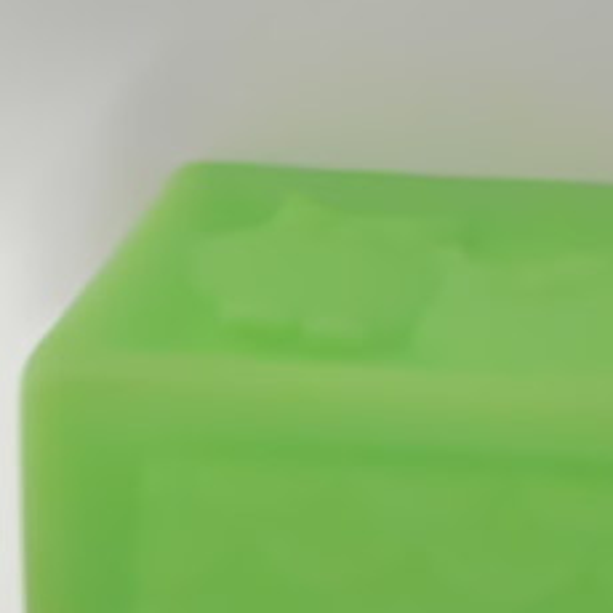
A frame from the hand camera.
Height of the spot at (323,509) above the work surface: 2 in
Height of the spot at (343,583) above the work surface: 2 in
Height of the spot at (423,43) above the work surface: 0 in
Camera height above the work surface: 5 in
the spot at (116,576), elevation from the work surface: 2 in
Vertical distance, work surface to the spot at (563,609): 2 in
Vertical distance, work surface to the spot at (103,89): 0 in
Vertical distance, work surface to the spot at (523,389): 2 in
